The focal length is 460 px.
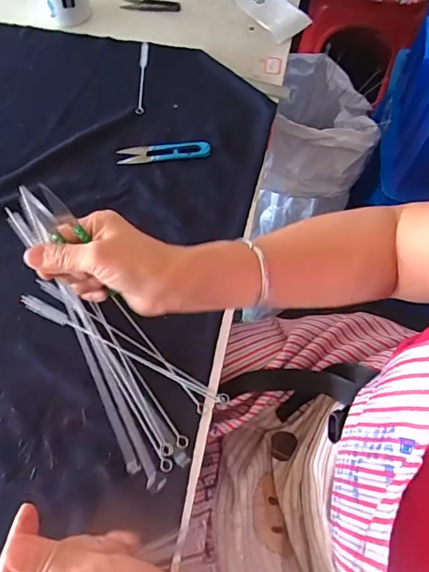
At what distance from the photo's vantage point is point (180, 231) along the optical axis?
0.554 metres

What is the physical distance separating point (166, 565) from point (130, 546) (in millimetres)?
62

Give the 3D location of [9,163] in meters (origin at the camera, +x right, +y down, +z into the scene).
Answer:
(-0.270, -0.162, 0.585)

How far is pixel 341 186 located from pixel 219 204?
1.296 feet

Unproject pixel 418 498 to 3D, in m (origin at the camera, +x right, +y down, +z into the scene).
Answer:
(0.103, 0.107, 0.255)

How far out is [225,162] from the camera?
1.939 ft

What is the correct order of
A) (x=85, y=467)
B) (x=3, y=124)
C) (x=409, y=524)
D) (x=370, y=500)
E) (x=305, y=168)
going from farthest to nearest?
1. (x=305, y=168)
2. (x=3, y=124)
3. (x=85, y=467)
4. (x=370, y=500)
5. (x=409, y=524)

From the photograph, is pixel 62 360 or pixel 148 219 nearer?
pixel 62 360

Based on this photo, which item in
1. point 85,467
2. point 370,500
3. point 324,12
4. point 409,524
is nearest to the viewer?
point 409,524

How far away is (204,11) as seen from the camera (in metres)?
0.748

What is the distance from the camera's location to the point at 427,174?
779 millimetres

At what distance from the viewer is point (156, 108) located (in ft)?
2.058

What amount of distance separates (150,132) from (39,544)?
48.3 cm

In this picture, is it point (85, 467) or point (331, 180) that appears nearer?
point (85, 467)

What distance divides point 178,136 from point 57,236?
1.052 ft

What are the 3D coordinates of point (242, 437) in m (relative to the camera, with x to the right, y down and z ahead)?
(0.029, 0.164, 0.536)

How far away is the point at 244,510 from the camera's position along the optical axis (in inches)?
18.53

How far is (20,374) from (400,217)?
1.269 feet

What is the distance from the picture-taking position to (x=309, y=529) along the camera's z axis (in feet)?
1.500

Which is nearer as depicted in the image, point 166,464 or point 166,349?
point 166,464

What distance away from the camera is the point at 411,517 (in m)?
0.253

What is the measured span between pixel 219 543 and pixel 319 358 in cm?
21.2

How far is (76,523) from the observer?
414mm
